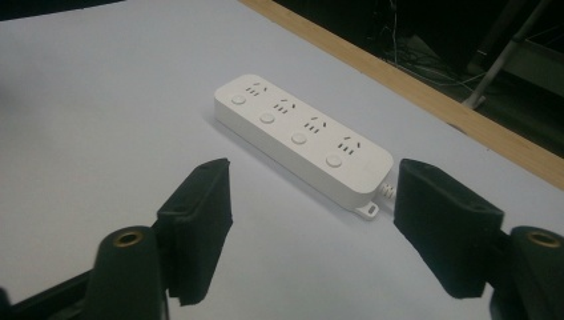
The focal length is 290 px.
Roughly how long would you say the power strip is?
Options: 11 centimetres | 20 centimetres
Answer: 20 centimetres
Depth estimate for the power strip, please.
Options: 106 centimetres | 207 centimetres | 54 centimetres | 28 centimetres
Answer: 28 centimetres
